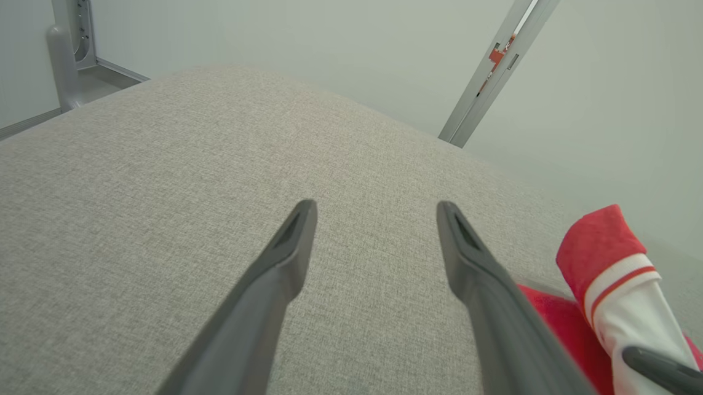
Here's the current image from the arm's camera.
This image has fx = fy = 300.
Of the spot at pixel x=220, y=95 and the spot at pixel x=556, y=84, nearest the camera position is the spot at pixel x=220, y=95.
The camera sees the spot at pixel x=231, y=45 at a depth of 75.5 centimetres.
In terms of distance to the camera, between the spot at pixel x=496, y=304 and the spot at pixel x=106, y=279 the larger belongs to the spot at pixel x=106, y=279.
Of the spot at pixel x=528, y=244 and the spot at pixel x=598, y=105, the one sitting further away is the spot at pixel x=598, y=105.
